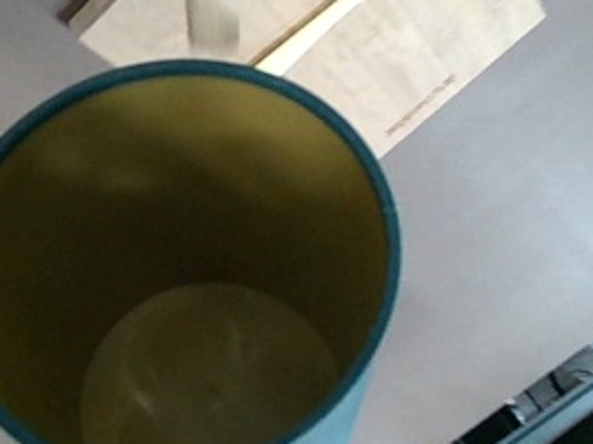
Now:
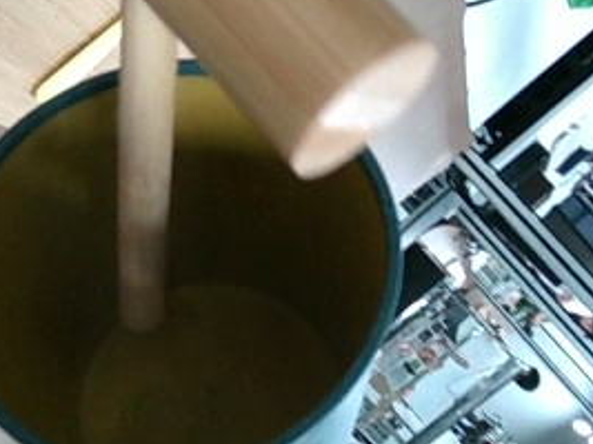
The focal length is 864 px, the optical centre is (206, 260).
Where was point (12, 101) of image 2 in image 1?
hidden
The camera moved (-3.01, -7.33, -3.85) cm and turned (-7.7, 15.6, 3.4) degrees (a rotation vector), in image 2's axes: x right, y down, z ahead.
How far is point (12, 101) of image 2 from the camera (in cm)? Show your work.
In image 1: hidden, so can't triangulate
Estimated depth ≈ 57.2 cm
